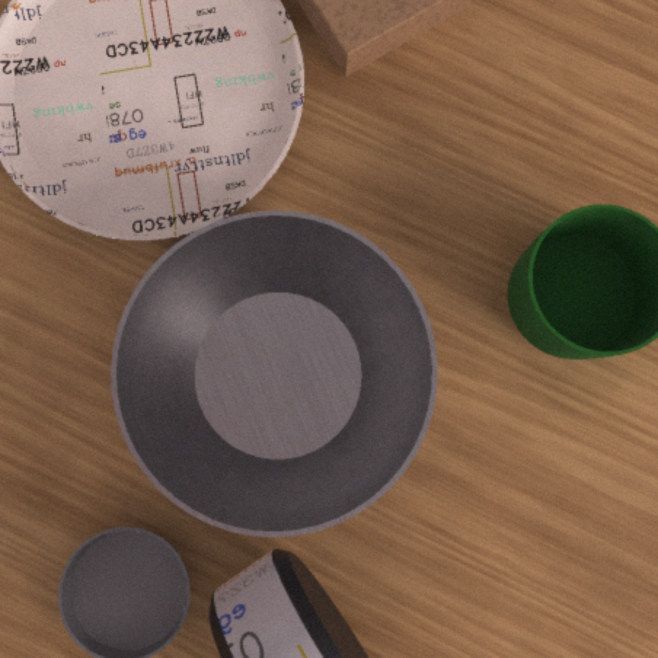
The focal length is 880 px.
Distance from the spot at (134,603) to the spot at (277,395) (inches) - 4.1 inches
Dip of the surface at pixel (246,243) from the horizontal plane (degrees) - 56 deg
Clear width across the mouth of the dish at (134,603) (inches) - 2.0 inches
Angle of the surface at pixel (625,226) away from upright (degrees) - 1 deg
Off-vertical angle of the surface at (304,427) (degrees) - 90 deg
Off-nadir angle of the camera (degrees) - 6 deg
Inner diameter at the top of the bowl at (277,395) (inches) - 4.8 inches
